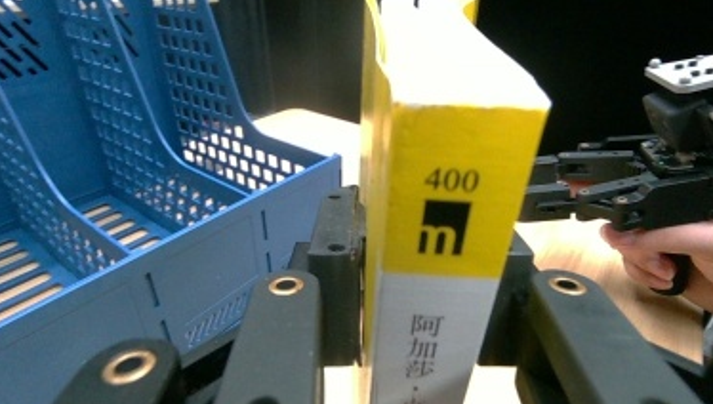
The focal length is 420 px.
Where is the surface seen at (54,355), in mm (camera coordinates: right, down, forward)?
(-142, 72, 196)

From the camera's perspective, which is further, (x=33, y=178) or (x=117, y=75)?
(x=117, y=75)

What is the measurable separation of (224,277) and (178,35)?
0.839ft

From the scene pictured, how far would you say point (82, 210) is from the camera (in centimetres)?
41.4

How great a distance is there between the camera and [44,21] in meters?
0.350

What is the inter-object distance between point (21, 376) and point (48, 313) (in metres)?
0.030

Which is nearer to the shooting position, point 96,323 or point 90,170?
point 96,323

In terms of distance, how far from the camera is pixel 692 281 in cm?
29.1

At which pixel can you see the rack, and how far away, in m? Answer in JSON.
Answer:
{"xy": [100, 159], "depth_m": 0.414}

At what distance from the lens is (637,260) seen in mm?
282

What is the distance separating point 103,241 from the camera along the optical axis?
0.242 meters

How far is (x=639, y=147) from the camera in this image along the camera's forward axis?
0.286 meters

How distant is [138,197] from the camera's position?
0.401 meters

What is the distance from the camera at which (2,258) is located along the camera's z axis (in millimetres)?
351

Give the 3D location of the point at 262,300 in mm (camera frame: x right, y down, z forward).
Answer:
(-15, 16, 68)

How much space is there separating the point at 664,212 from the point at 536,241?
0.159 meters

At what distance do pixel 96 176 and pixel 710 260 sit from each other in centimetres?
51.5

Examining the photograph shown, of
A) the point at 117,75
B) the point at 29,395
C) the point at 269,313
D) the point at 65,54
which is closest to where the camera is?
the point at 269,313
